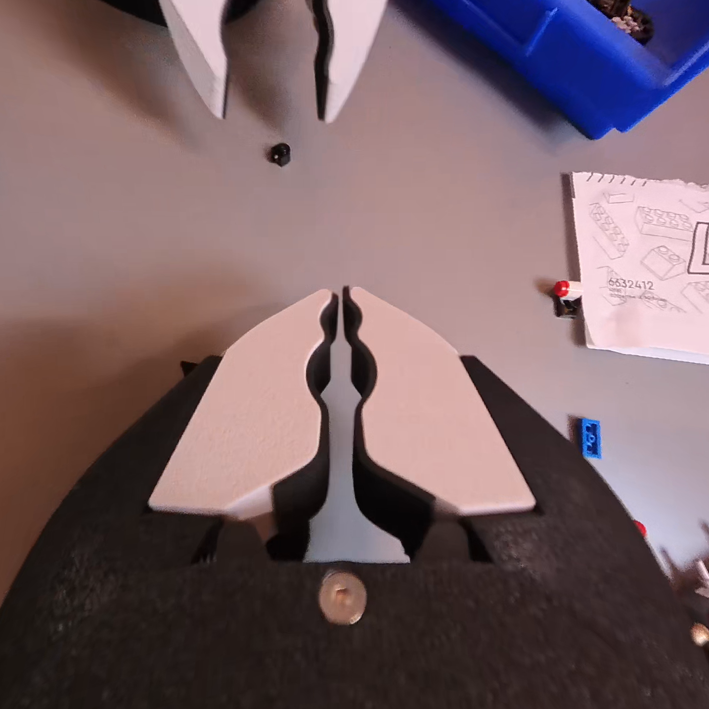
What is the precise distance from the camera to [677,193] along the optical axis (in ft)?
0.69

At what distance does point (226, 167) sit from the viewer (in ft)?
0.61

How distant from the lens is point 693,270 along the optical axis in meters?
0.20

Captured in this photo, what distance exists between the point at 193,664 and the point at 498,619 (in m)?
0.04

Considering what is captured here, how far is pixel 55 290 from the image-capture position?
0.16m

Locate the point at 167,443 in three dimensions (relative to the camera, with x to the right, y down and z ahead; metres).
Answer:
(-0.035, 0.016, 0.075)

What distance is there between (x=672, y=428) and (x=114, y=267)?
10.26 inches

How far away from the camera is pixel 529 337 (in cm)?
19.0

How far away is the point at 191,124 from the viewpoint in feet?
0.61

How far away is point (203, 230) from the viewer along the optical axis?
7.01 inches

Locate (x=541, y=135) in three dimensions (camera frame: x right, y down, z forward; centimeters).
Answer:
(10.3, -12.3, 21.3)

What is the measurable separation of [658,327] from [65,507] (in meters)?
0.23

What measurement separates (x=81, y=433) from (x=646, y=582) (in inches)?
6.95

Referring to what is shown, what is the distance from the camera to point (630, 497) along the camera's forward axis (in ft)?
0.59

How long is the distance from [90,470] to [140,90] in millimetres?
204

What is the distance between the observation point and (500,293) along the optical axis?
19.2 centimetres

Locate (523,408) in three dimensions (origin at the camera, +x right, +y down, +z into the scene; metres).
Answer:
(0.034, 0.010, 0.084)
